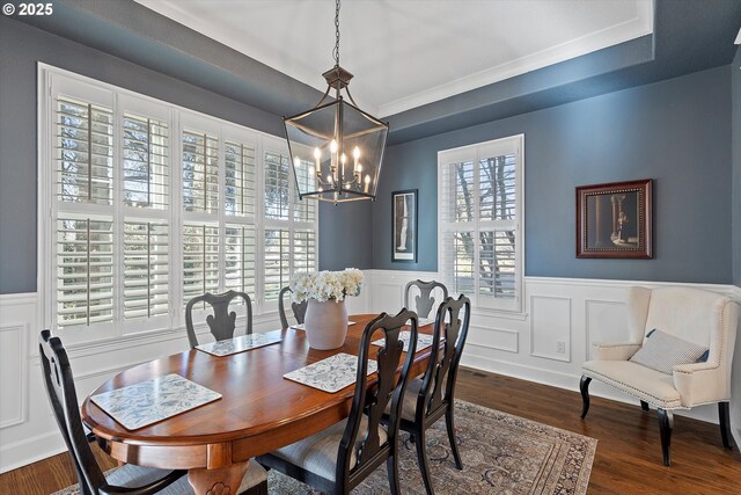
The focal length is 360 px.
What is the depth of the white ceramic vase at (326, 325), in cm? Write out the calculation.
Edge pixels: (327, 300), (326, 350)
Real span ≈ 29.5 cm
Span in pixels = √((327 − 326)² + (350 − 300)²) = 50 px
Distance = focal length × real span / span in pixels = 360 × 29.5 / 50 = 212.4 cm
